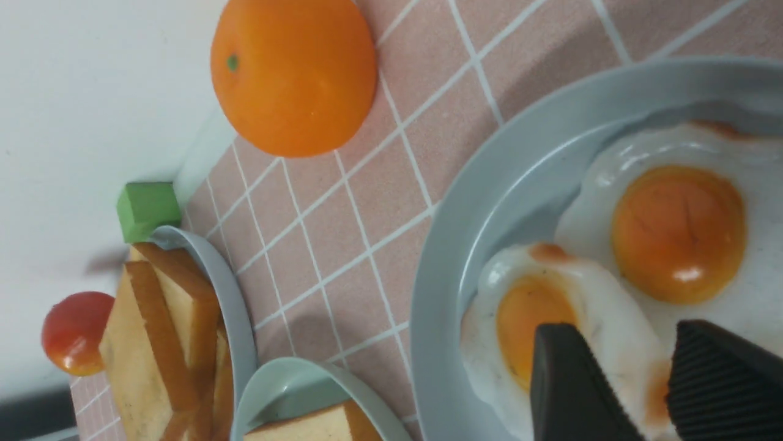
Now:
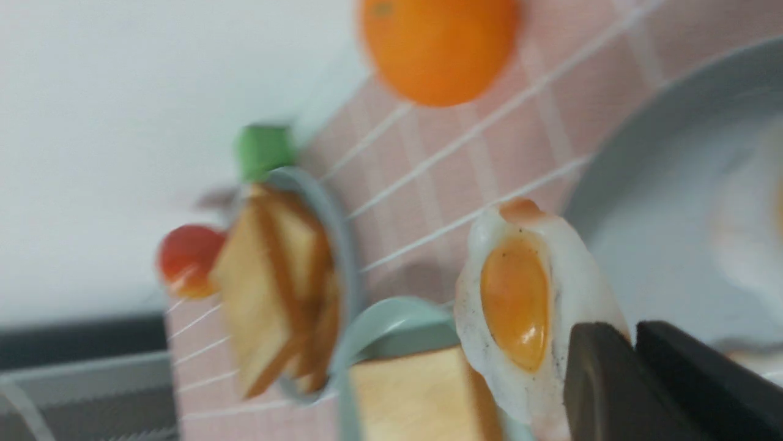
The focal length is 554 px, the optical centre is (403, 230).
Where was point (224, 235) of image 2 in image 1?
[112, 303]
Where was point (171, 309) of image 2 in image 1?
[72, 383]
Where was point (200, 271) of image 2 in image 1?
[90, 345]
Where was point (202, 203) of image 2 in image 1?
[93, 267]
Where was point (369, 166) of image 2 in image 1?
[253, 217]
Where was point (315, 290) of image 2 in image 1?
[205, 356]
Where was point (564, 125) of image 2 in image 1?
[427, 167]
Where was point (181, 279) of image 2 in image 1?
[69, 356]
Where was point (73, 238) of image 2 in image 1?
out of view
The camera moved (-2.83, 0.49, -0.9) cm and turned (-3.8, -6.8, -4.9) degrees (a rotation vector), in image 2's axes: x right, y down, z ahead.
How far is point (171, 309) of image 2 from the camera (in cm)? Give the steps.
Same point in image 1: (72, 383)
Lens distortion: small
Corrected for the turn = (72, 383) rotated by (3.8, 6.8, 4.9) degrees = (150, 312)
Disparity in x = 150 − 171 = -21 px
Pixels from centre = 150 − 403 = -253 px
Depth = (focal length × move right − pixels from centre × move ahead) / disparity = (554 × (-2.83) − (-253) × (-0.9)) / (-21) = (-1567.82 − 227.7) / (-21) = -1795.52 / (-21) = 85.5 cm
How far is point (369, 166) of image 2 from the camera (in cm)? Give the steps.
Same point in image 1: (253, 217)
Lens distortion: small
Corrected for the turn = (253, 217) rotated by (3.8, 6.8, 4.9) degrees = (324, 171)
Disparity in x = 324 − 369 = -45 px
Pixels from centre = 324 − 403 = -79 px
Depth = (focal length × move right − pixels from centre × move ahead) / disparity = (554 × (-2.83) − (-79) × (-0.9)) / (-45) = (-1567.82 − 71.1) / (-45) = -1638.92 / (-45) = 36.4 cm
